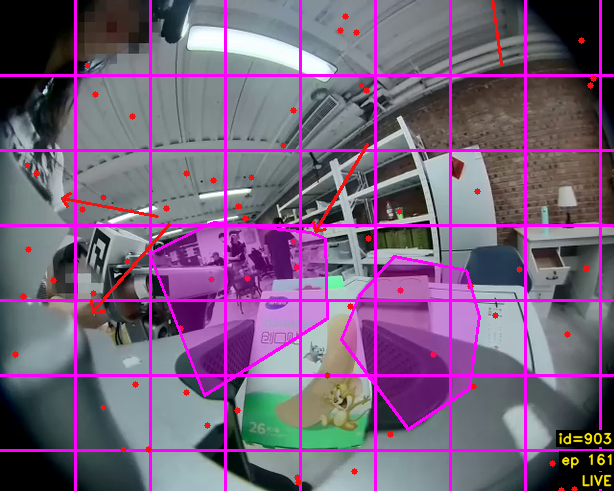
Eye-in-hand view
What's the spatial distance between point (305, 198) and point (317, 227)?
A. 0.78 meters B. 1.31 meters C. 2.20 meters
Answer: A.
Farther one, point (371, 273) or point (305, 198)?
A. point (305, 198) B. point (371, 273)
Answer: A.
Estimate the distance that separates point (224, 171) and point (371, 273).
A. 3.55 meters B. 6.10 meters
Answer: A.
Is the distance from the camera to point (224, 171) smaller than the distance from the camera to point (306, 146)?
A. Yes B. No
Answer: B.
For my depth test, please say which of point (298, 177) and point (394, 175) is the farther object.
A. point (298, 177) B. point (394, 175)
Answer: A.
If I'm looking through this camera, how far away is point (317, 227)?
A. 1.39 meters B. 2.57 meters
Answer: B.
